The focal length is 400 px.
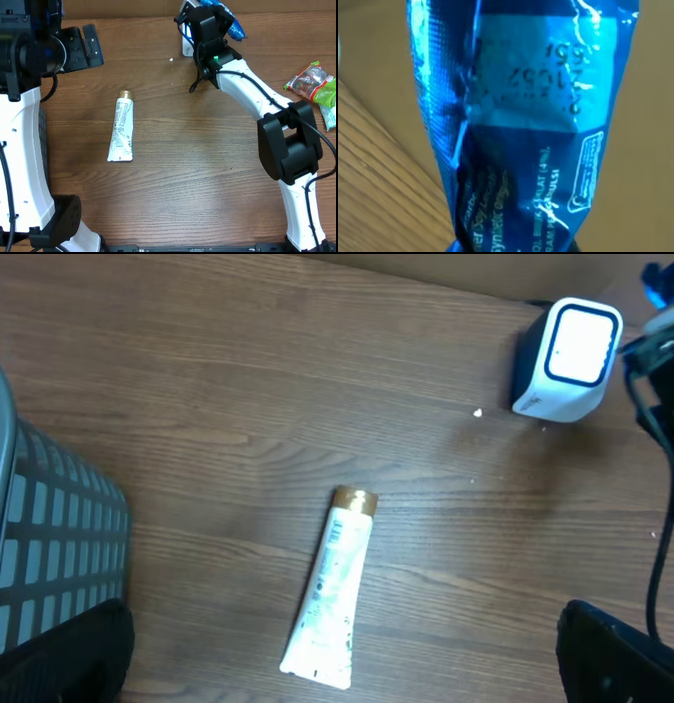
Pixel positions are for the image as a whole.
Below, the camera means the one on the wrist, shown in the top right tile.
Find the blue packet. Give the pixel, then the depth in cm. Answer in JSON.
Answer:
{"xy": [521, 77], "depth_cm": 6.1}

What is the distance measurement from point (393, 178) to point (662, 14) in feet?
0.752

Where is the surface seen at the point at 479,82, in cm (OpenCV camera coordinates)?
(-0.4, -0.7, 6.3)

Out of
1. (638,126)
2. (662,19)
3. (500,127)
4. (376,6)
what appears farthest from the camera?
(638,126)

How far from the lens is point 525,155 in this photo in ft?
0.208

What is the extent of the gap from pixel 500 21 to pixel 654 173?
281 mm

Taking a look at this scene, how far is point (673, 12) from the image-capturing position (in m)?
0.201

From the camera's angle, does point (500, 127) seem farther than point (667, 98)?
No

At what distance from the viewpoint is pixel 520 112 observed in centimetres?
6.2

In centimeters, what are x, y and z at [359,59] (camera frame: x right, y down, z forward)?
(-10.1, -4.6, 27.3)

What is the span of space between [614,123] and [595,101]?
222 mm

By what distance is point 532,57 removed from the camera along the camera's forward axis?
0.060 metres

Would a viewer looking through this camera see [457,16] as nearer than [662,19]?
Yes

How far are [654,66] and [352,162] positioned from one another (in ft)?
0.694

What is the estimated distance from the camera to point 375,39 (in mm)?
255

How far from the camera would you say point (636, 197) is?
34.0cm

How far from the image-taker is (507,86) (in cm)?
6.1

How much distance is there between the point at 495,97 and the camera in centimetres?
6.2
